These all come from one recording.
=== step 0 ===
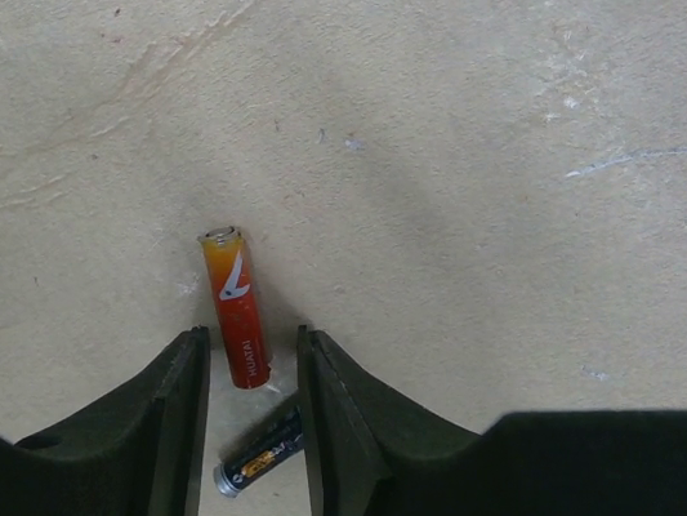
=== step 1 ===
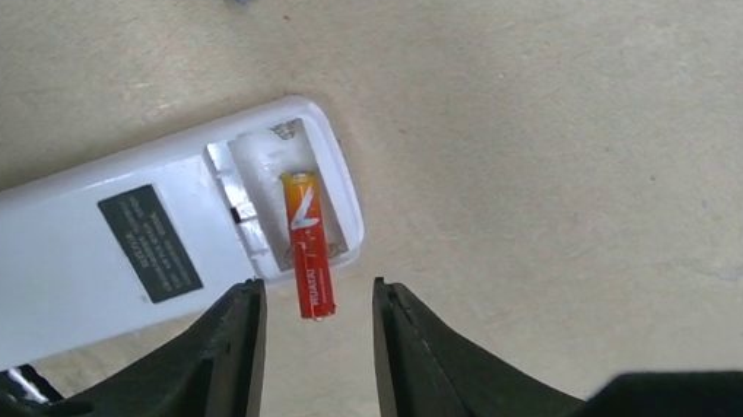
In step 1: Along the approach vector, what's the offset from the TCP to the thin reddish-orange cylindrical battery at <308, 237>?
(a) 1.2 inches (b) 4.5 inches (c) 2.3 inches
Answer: a
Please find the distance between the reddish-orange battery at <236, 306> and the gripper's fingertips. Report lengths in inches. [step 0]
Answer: 0.4 inches.
